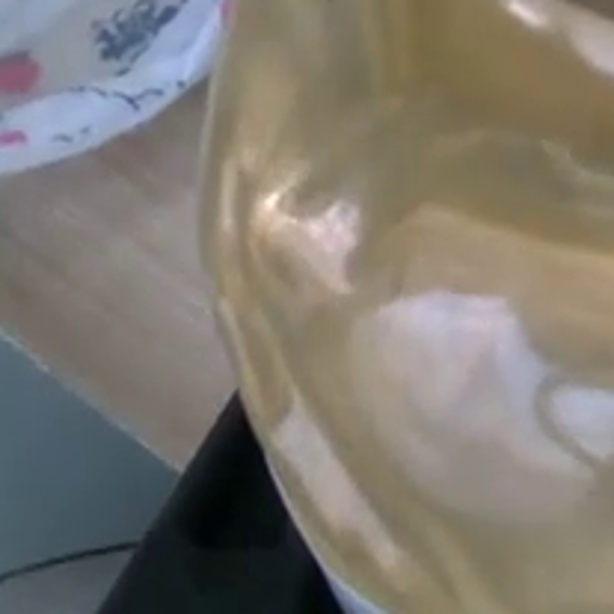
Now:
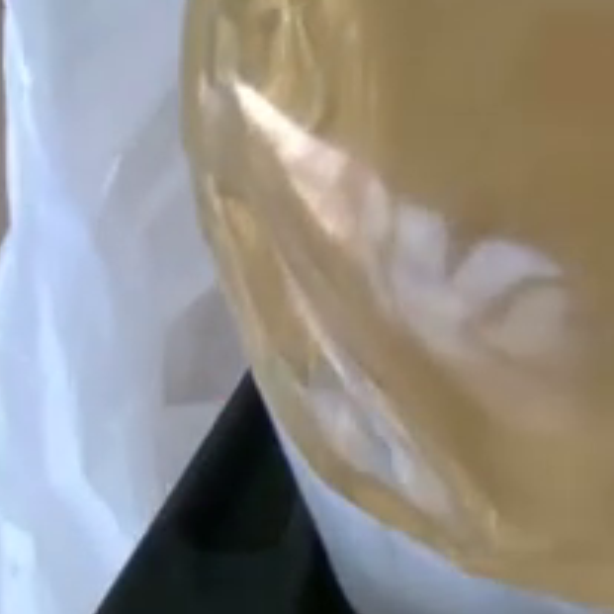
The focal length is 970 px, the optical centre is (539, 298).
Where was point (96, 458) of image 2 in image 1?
out of view
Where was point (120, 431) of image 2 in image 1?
out of view
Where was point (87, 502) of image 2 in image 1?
out of view
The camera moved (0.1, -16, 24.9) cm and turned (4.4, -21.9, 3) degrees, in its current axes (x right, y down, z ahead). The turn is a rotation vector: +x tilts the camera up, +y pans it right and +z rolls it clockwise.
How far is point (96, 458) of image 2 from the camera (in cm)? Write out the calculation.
In image 1: out of view, so can't triangulate
Depth by eye ≈ 22.2 cm
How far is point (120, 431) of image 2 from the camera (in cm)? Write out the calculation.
In image 1: out of view, so can't triangulate
Depth by eye ≈ 22.5 cm
